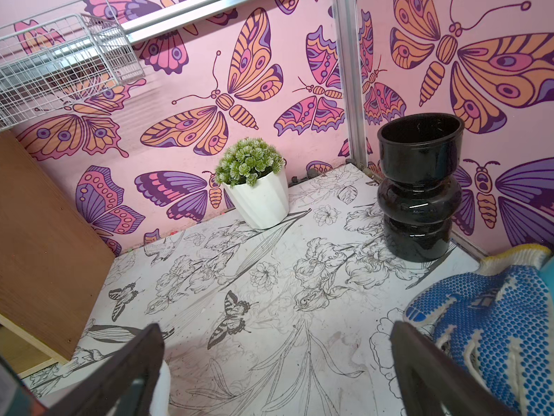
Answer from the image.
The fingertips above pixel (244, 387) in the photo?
yes
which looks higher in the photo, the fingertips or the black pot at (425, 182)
the black pot at (425, 182)
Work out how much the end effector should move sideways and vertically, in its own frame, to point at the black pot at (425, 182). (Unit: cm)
right: 18.0, down: 2.1
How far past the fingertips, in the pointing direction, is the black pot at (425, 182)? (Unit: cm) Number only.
21.0
